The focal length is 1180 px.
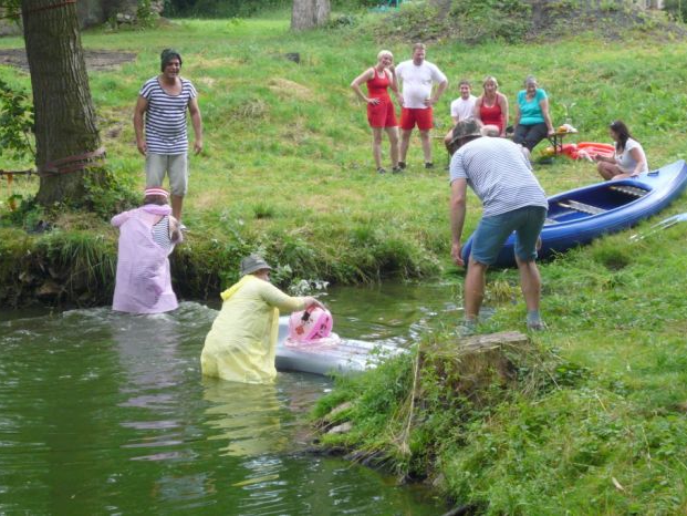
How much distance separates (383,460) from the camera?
7.14 m

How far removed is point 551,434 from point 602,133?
15.4m

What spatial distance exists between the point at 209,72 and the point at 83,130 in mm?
9489

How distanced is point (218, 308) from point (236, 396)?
11.9 feet

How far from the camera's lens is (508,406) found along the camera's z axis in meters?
7.02

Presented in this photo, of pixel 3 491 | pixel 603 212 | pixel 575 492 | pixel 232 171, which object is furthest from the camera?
pixel 232 171

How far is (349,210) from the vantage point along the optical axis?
14.9 metres

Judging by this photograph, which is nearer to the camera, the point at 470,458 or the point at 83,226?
the point at 470,458

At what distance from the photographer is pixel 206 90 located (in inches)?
861

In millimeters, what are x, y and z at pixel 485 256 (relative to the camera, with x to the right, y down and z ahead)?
(1130, -13, 9467)

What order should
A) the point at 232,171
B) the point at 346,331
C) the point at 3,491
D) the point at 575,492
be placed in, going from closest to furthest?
the point at 575,492 < the point at 3,491 < the point at 346,331 < the point at 232,171

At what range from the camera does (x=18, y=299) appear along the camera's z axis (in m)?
12.9

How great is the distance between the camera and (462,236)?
14.6 metres

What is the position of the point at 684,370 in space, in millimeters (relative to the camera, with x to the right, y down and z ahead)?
(2142, 706, 7475)

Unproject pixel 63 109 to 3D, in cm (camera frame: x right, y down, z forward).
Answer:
(-323, -172, 1365)

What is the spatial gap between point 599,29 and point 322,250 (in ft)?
55.0

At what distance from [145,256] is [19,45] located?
18.5 metres

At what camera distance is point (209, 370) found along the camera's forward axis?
9738 millimetres

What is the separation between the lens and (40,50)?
533 inches

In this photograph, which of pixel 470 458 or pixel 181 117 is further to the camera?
pixel 181 117

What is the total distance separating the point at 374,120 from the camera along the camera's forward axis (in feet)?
61.8

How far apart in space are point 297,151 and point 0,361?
33.2 ft

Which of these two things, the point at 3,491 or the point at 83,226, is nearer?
the point at 3,491
